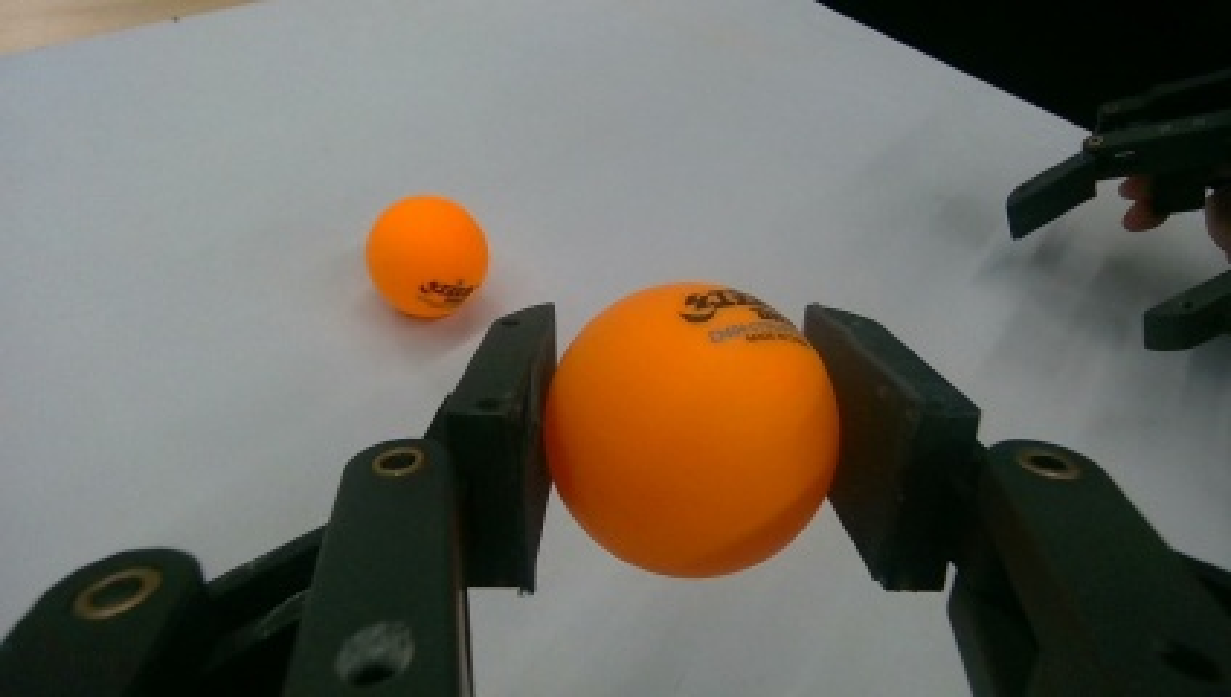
### What's the depth to the orange ball? No need to be exact.
The range from the camera to the orange ball is 3 in.

### Does the orange ball fit in 3 in of space side to side? (Y/N)
Y

